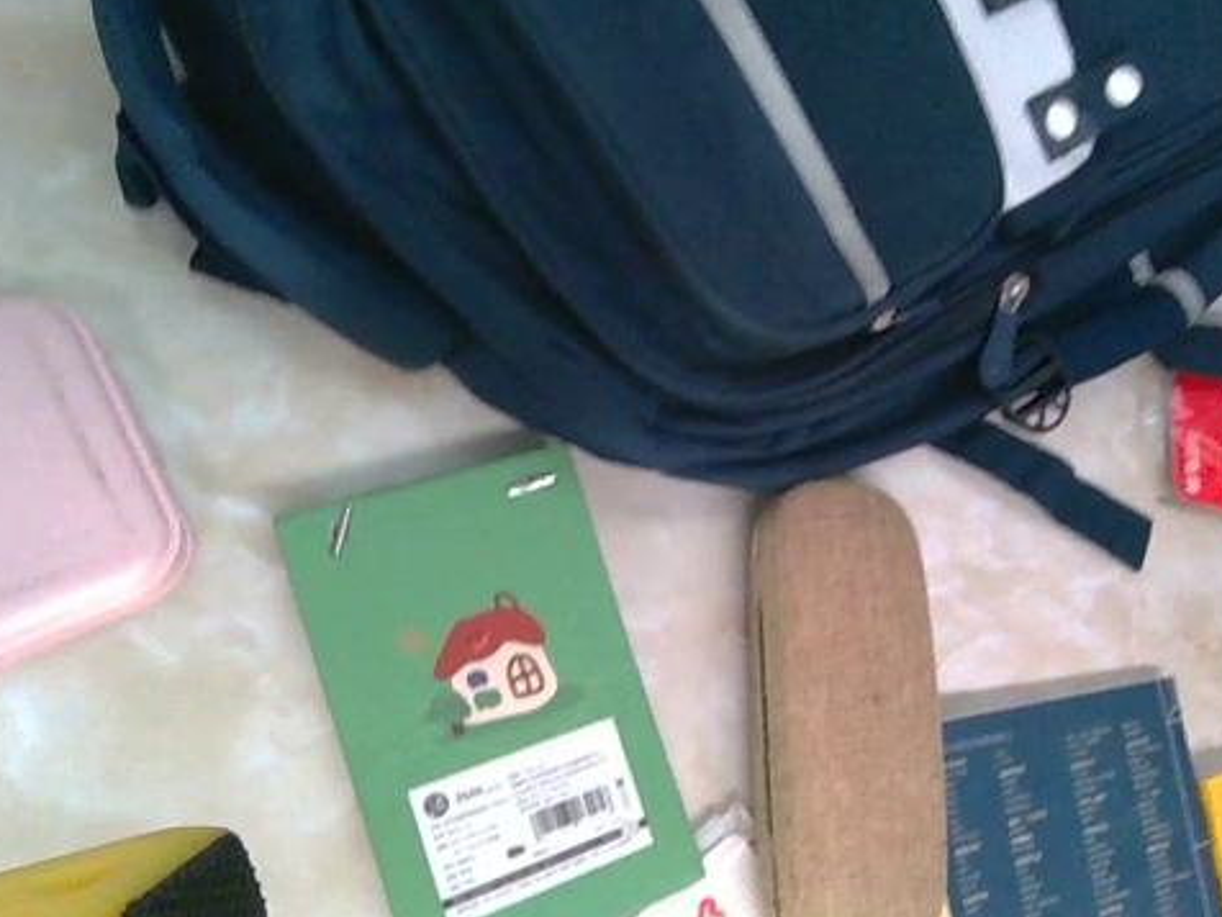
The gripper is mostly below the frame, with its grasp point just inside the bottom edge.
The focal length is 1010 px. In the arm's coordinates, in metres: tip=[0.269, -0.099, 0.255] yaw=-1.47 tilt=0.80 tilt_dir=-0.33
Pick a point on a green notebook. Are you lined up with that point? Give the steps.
Green notebook: pixel (481, 715)
Going straight down, the gripper lands at: (450, 811)
Gap right in the image ≈ 0.007 m
Gap up in the image ≈ 0.028 m
Image right, in the arm's axes = (cos(yaw), sin(yaw)) = (cos(-1.47), sin(-1.47)) = (0.101, -0.995)
Image up, in the arm's axes = (-sin(yaw), cos(yaw)) = (0.995, 0.101)
Move = gap right * image right + gap up * image up = 0.007 * (0.101, -0.995) + 0.028 * (0.995, 0.101) = (0.029, -0.004) m
Target = tip + move = (0.269, -0.099) + (0.029, -0.004) = (0.298, -0.103) m
Length of the move = sqrt(0.029^2 + (-0.004)^2) = 0.029 m
Lined up (within 0.02 m)? 0.029 >= 0.02, so no
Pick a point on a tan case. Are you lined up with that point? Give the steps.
Tan case: pixel (840, 715)
Going straight down, the gripper lands at: (450, 811)
Gap right in the image ≈ 0.116 m
Gap up in the image ≈ 0.030 m
Image right, in the arm's axes = (cos(yaw), sin(yaw)) = (cos(-1.47), sin(-1.47)) = (0.101, -0.995)
Image up, in the arm's axes = (-sin(yaw), cos(yaw)) = (0.995, 0.101)
Move = gap right * image right + gap up * image up = 0.116 * (0.101, -0.995) + 0.030 * (0.995, 0.101) = (0.042, -0.112) m
Target = tip + move = (0.269, -0.099) + (0.042, -0.112) = (0.311, -0.211) m
Length of the move = sqrt(0.042^2 + (-0.112)^2) = 0.120 m
Lined up (within 0.02 m)? 0.120 >= 0.02, so no
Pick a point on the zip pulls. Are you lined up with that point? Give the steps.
Zip pulls: pixel (1007, 330)
Going straight down, the gripper lands at: (450, 811)
Gap right in the image ≈ 0.185 m
Gap up in the image ≈ 0.172 m
Image right, in the arm's axes = (cos(yaw), sin(yaw)) = (cos(-1.47), sin(-1.47)) = (0.101, -0.995)
Image up, in the arm's axes = (-sin(yaw), cos(yaw)) = (0.995, 0.101)
Move = gap right * image right + gap up * image up = 0.185 * (0.101, -0.995) + 0.172 * (0.995, 0.101) = (0.190, -0.167) m
Target = tip + move = (0.269, -0.099) + (0.190, -0.167) = (0.459, -0.266) m
Length of the move = sqrt(0.190^2 + (-0.167)^2) = 0.253 m
Lined up (within 0.02 m)? 0.253 >= 0.02, so no
